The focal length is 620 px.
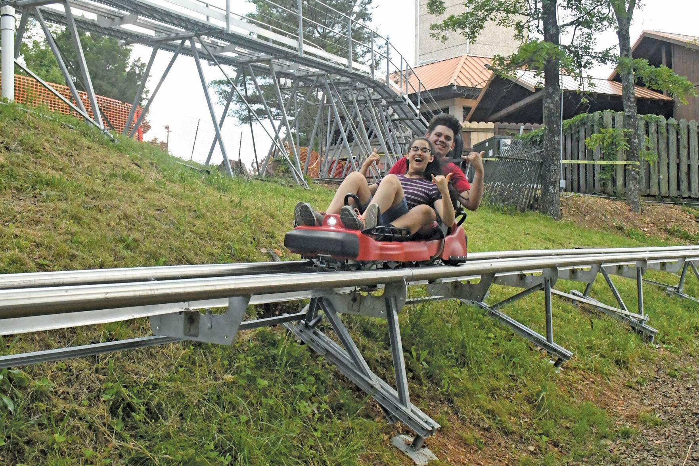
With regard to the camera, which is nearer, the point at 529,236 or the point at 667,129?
the point at 529,236

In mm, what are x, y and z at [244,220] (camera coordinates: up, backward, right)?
(120, -5891, -990)

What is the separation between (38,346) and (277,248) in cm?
262

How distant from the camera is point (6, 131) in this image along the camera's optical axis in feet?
18.5

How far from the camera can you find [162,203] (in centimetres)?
551

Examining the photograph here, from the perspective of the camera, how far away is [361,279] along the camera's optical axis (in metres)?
3.42

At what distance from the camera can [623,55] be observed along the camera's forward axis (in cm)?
1393

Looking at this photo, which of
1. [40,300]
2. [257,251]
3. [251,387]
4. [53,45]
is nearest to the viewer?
[40,300]

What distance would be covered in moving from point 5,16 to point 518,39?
10987 mm

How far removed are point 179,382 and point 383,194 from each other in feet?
5.79

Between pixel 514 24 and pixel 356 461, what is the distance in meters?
13.9

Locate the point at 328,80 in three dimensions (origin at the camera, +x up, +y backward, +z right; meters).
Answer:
(3.77, -15.38, -0.52)

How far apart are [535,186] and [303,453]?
12377 millimetres

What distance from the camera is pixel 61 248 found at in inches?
159

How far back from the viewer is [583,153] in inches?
633

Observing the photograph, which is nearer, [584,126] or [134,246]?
[134,246]

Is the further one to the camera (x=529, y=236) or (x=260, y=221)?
(x=529, y=236)

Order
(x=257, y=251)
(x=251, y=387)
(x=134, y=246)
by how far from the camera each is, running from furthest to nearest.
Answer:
(x=257, y=251) > (x=134, y=246) > (x=251, y=387)

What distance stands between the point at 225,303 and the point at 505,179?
11819mm

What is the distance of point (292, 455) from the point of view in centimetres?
315

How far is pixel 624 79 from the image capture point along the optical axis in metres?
14.1

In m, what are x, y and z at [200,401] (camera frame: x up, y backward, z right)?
(-0.89, -3.28, -0.78)

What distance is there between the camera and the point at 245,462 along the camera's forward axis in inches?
116
